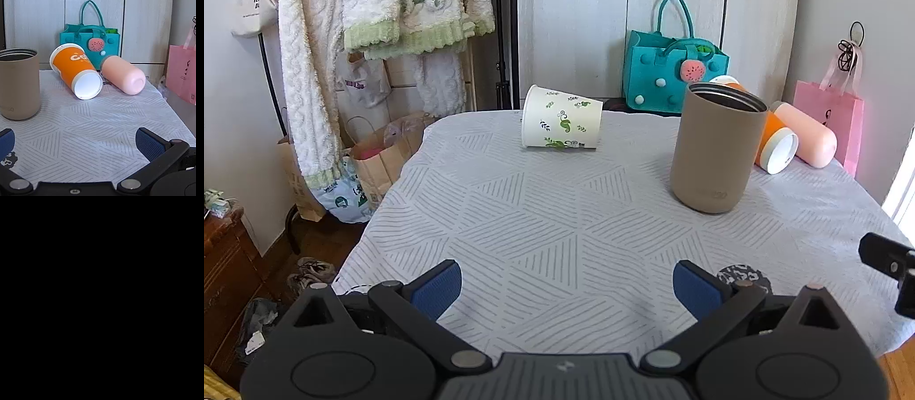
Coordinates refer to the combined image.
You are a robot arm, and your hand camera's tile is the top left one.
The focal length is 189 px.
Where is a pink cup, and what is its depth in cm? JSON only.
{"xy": [123, 75], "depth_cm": 38.1}
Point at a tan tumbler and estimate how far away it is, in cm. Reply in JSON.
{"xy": [16, 83], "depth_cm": 26.4}
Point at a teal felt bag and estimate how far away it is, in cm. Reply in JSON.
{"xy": [90, 42], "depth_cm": 87.3}
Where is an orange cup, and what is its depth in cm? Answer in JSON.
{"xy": [76, 71], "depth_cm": 35.7}
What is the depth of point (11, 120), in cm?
29.5
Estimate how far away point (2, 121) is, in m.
0.289
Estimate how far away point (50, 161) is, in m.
0.222
